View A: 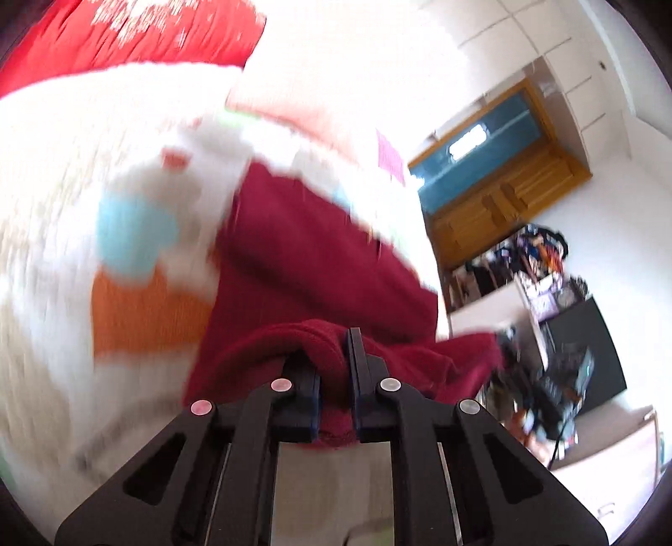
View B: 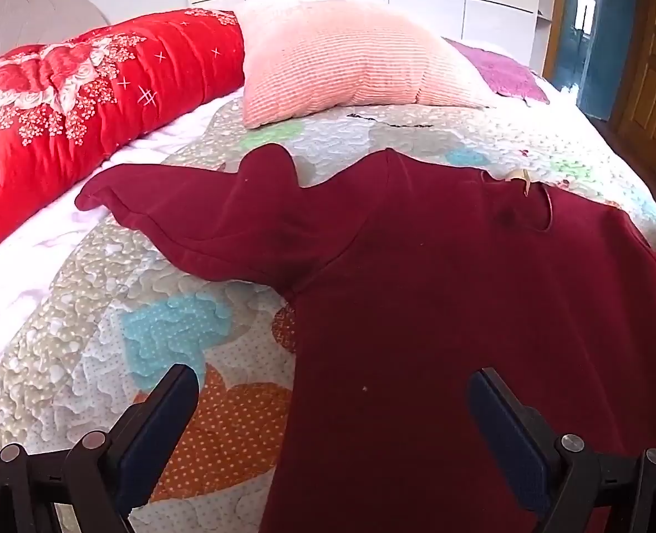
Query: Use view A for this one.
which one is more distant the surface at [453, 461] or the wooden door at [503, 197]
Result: The wooden door at [503, 197] sits farther back.
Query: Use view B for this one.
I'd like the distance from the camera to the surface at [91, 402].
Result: That's 18.1 cm.
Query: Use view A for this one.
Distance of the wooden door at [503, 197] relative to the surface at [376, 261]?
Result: Roughly 285.2 cm in a straight line.
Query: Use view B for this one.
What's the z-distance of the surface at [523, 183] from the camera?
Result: Depth: 30.5 cm.
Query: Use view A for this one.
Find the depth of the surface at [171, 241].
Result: The depth is 20.8 cm.
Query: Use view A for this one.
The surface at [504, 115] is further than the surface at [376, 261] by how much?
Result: The surface at [504, 115] is farther by 168.8 cm.
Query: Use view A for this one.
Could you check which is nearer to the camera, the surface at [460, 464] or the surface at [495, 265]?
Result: The nearer one is the surface at [460, 464].
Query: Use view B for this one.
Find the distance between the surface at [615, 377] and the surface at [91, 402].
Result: Estimated: 36.9 cm.
